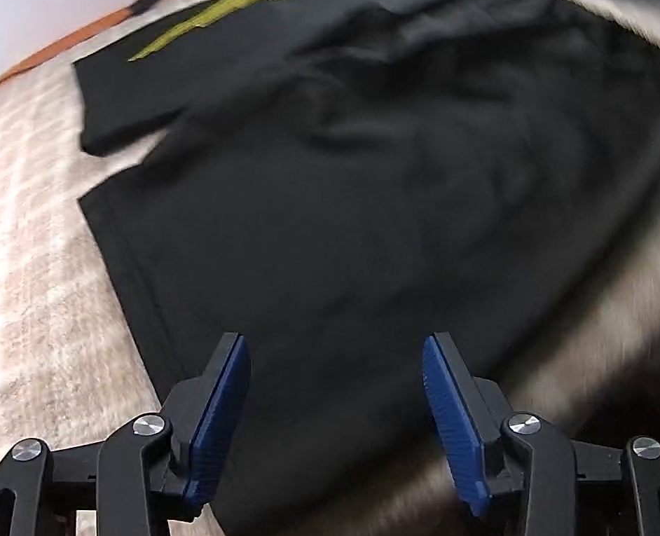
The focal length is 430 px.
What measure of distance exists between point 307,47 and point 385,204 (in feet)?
0.478

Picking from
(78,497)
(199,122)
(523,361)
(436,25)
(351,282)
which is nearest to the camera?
(78,497)

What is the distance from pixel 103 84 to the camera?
310 millimetres

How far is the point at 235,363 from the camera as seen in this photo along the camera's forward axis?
0.352 ft

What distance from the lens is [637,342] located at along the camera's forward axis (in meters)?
0.146

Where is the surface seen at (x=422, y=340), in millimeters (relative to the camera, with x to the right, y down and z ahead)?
(35, 28, 159)

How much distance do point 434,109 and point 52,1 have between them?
52.7 centimetres

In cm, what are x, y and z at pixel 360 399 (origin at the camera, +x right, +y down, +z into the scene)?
(1.1, 4.7, 14.8)

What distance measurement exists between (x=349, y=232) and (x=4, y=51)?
0.577 meters

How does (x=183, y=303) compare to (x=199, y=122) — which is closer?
(x=183, y=303)

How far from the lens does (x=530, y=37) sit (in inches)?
10.17

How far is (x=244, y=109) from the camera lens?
8.99 inches

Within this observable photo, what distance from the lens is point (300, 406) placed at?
149mm

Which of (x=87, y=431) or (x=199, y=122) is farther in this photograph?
(x=199, y=122)

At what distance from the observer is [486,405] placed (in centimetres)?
8.6

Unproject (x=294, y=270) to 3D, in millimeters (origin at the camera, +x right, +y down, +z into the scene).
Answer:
(-15, 1, 182)

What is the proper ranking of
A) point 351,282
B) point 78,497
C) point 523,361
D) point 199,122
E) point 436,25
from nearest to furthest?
point 78,497, point 523,361, point 351,282, point 199,122, point 436,25

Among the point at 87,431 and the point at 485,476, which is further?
the point at 87,431

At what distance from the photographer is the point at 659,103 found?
0.228 metres

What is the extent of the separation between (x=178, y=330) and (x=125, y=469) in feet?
0.362

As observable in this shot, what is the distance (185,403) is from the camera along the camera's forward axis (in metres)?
0.089

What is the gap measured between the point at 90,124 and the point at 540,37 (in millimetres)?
342

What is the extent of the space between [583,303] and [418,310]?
73mm
